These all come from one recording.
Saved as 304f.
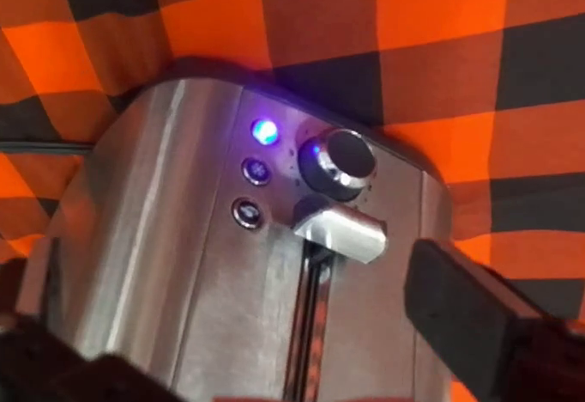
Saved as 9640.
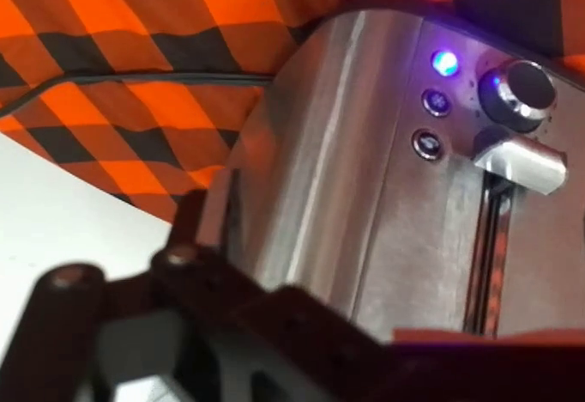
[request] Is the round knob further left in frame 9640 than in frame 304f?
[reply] no
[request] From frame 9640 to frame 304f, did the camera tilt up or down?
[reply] up
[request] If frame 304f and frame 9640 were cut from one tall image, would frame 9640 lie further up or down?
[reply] down
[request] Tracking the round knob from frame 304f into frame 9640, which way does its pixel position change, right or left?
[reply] right
